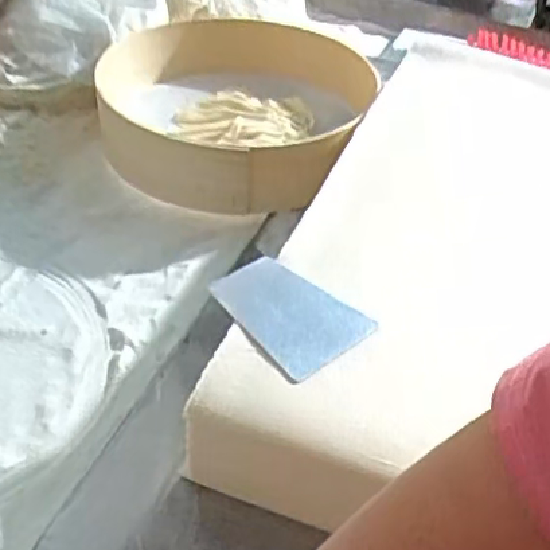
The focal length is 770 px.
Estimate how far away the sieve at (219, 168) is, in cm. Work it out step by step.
Endpoints: (94, 87), (380, 87)
True size ≈ 31.1 cm
Size in pixels = 380 − 94 = 286 px
Distance = focal length × true size / size in pixels = 770 × 31.1 / 286 = 83.7 cm
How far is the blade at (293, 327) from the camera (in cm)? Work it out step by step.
Endpoints: (251, 261), (338, 358)
True size ≈ 9.3 cm
Size in pixels = √((338 − 251)² + (358 − 261)²) = 130 px
Distance = focal length × true size / size in pixels = 770 × 9.3 / 130 = 55.1 cm
